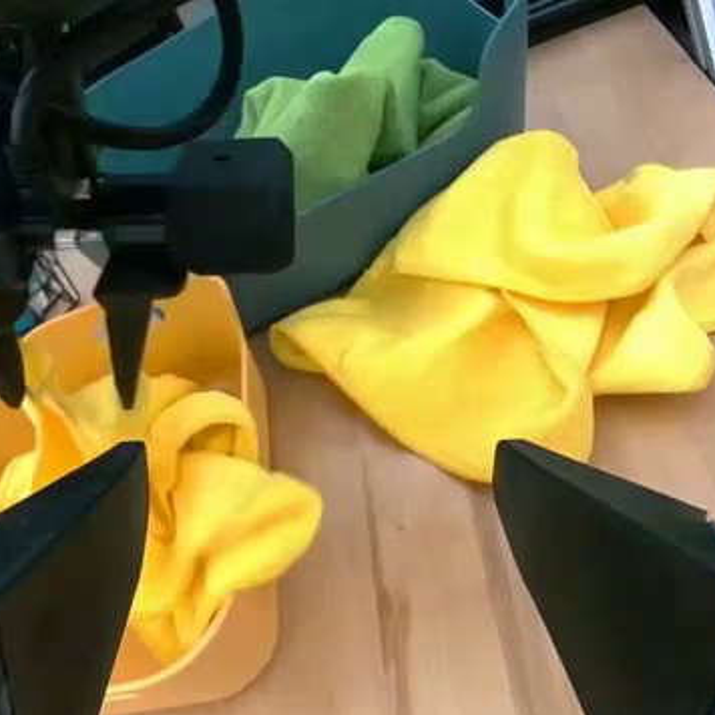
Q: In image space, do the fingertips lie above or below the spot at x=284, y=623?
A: above
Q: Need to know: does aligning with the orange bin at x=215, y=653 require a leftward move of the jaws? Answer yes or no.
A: yes
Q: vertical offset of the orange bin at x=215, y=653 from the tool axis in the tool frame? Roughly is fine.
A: 14cm down
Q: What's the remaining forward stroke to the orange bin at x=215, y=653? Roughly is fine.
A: approx. 11cm
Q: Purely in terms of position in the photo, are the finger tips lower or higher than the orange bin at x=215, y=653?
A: higher
